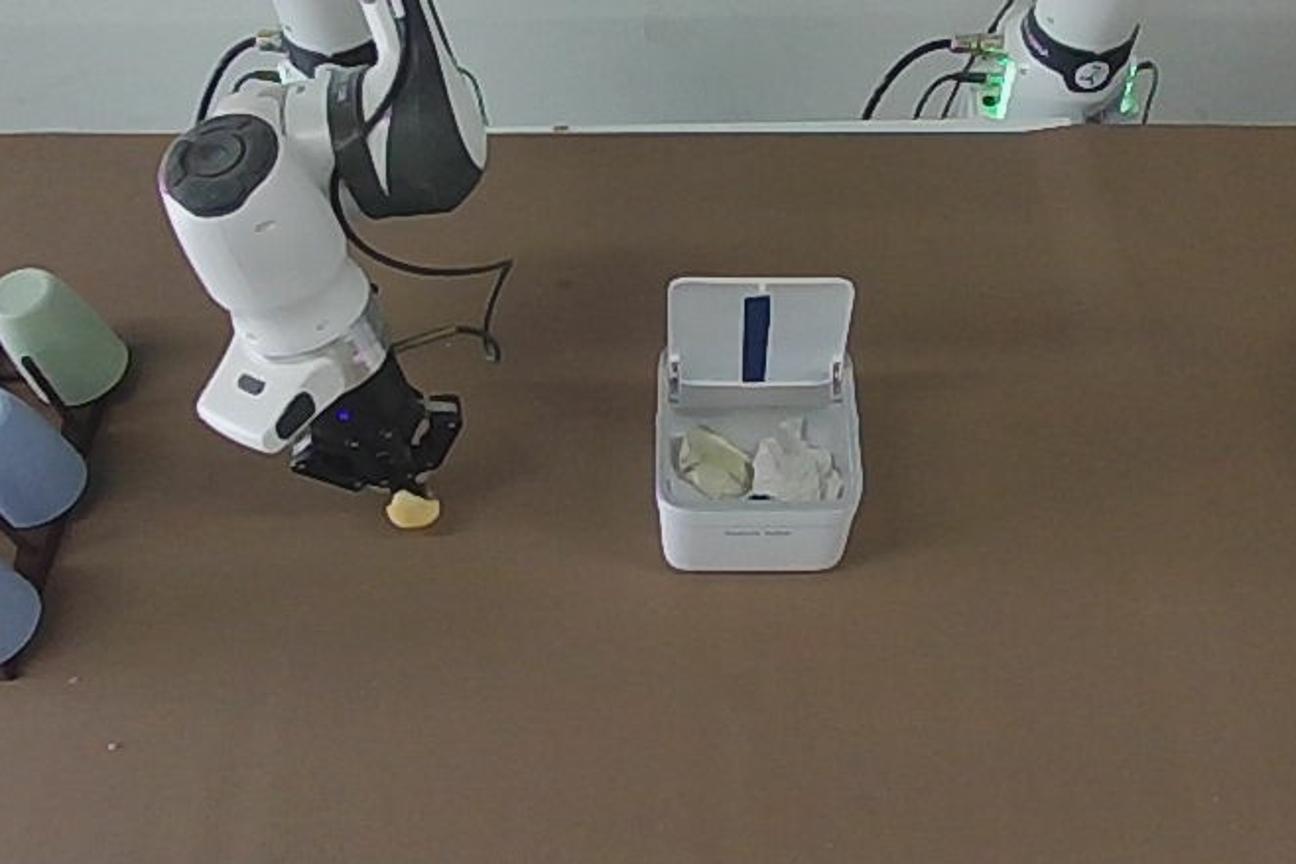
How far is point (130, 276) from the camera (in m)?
1.11
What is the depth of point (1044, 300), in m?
1.12
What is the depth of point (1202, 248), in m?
1.16
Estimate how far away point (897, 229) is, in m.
1.17
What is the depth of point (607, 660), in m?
0.91
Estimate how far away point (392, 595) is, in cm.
94.0
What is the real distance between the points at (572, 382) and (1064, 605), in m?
0.45
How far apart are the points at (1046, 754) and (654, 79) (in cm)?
141.2
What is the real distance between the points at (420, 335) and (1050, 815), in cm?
65.2
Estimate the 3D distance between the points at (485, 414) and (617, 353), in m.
0.13
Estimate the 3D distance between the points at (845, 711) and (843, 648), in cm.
4.9
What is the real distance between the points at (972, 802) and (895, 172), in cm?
62.2
